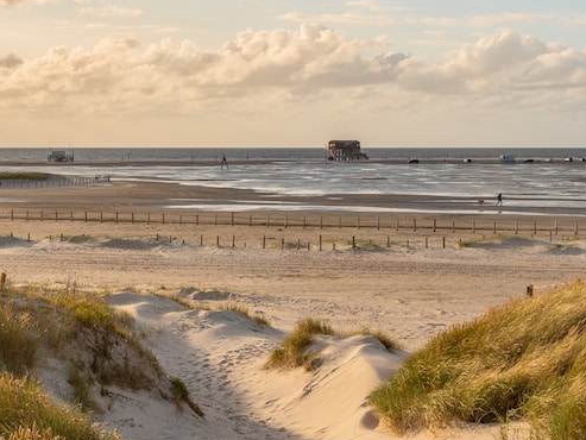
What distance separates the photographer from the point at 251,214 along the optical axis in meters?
66.5

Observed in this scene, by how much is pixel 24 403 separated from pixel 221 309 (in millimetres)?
14537

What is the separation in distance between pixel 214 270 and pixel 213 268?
33.5 inches

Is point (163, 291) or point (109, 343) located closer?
point (109, 343)

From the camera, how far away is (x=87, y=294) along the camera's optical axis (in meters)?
24.1

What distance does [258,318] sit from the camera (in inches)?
888

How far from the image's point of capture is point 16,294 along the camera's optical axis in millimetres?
16450

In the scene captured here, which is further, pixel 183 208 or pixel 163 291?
pixel 183 208

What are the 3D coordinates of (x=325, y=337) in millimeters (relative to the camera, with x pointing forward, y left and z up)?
(17303, -624, -2281)

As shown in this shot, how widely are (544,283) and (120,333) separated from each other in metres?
20.8

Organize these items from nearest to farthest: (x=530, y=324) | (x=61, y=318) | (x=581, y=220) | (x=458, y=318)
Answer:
(x=530, y=324), (x=61, y=318), (x=458, y=318), (x=581, y=220)

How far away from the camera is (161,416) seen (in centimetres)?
1301

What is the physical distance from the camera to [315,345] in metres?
16.5

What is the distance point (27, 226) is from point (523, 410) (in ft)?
172

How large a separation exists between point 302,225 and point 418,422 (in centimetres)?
4779

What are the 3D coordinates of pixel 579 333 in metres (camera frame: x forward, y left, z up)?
(11.68, -3.78, -1.48)

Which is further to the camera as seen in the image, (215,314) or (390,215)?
(390,215)

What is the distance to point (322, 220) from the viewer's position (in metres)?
62.6

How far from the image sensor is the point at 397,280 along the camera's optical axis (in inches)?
1331

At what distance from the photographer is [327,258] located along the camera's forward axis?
40.7m

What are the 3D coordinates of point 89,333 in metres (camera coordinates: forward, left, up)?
(14.32, 3.35, -1.85)

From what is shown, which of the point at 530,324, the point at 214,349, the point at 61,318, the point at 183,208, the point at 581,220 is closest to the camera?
the point at 530,324

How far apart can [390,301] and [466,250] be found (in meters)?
16.0
